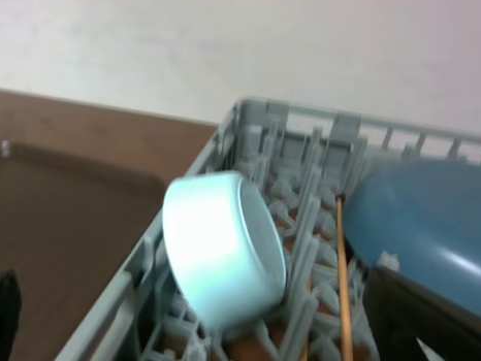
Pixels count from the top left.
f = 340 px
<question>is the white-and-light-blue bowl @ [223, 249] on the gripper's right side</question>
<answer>yes</answer>
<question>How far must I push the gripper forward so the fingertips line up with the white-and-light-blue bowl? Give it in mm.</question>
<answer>approximately 97 mm</answer>
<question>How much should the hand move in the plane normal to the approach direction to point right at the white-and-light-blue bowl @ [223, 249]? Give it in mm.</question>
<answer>18 mm right / 57 mm down</answer>
